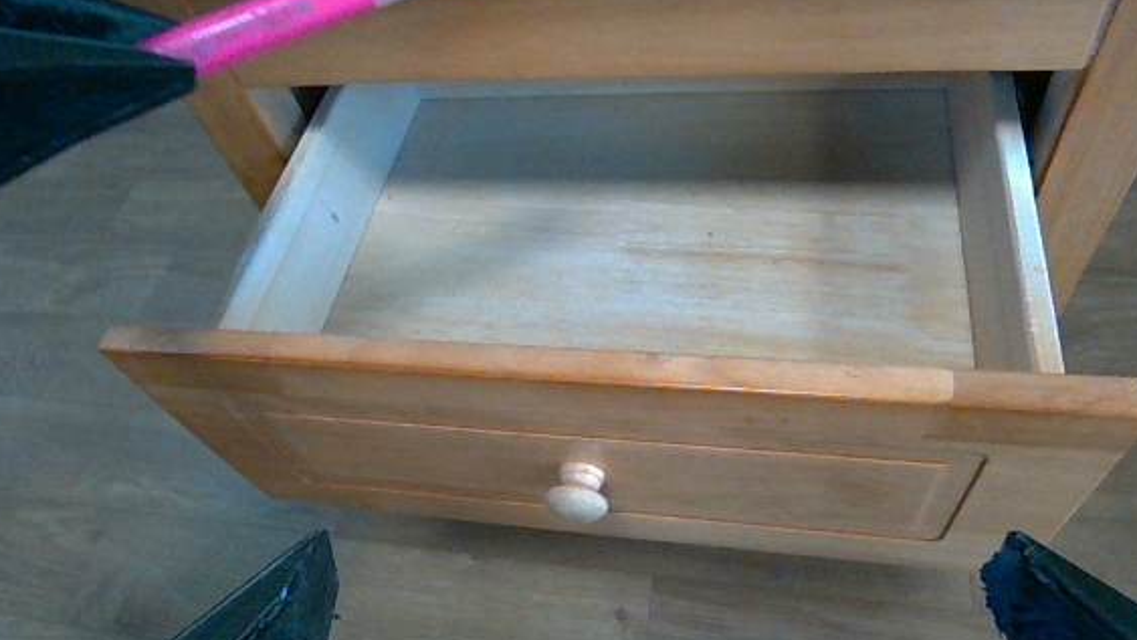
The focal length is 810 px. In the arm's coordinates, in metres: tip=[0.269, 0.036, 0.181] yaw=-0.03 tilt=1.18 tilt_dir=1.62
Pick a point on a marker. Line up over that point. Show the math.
Marker: at (301, 9)
Where the gripper would land: below the image
Gap right in the image: about -0.088 m
Gap up in the image: about 0.165 m
Image right, in the arm's axes = (cos(yaw), sin(yaw)) = (cos(-0.03), sin(-0.03)) = (1.000, -0.030)
Image up, in the arm's axes = (-sin(yaw), cos(yaw)) = (0.030, 1.000)
Move = gap right * image right + gap up * image up = -0.088 * (1.000, -0.030) + 0.165 * (0.030, 1.000) = (-0.083, 0.168) m
New position = tip + move = (0.269, 0.036) + (-0.083, 0.168) = (0.186, 0.204) m
Length of the move = sqrt((-0.083)^2 + 0.168^2) = 0.187 m
Already lined up (within 0.02 m)? 0.187 >= 0.02, so no
